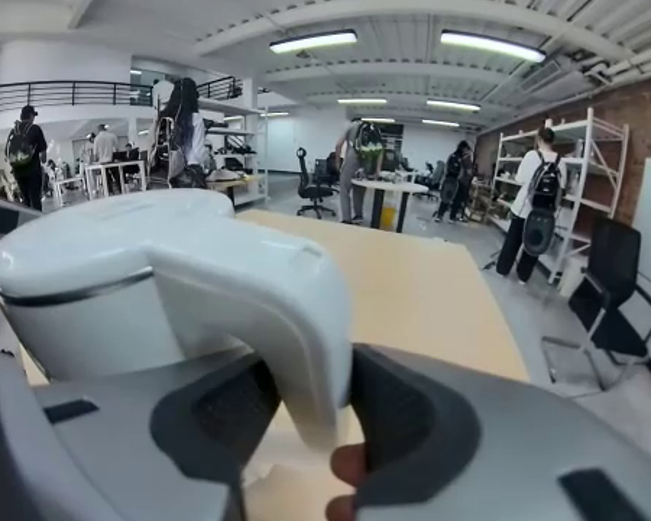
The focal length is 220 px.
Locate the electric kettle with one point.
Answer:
(91, 282)

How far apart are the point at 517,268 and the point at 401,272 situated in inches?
100.35

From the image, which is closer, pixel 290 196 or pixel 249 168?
pixel 249 168

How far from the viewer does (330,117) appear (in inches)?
196.21

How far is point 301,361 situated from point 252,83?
16.905 feet

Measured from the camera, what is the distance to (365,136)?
2290mm

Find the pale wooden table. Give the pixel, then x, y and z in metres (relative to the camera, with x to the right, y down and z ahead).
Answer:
[439,282], at (0.305, 0.064, 0.558)

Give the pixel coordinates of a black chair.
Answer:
[605, 282]

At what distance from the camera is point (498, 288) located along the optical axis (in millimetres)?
1929

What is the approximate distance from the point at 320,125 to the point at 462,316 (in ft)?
19.66

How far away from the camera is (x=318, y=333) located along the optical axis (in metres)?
0.09

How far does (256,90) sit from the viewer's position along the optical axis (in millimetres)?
3649

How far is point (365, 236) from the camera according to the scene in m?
0.83

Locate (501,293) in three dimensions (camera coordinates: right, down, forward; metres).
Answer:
(1.741, 0.359, 1.864)

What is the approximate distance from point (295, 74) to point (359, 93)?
6.189 feet

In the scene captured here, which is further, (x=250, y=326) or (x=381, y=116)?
(x=381, y=116)

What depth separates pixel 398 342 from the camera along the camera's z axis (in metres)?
0.38

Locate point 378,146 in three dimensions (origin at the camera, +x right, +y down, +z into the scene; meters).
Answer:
(0.628, -1.312, 2.312)

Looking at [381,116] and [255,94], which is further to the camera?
[381,116]

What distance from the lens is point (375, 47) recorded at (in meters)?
2.49
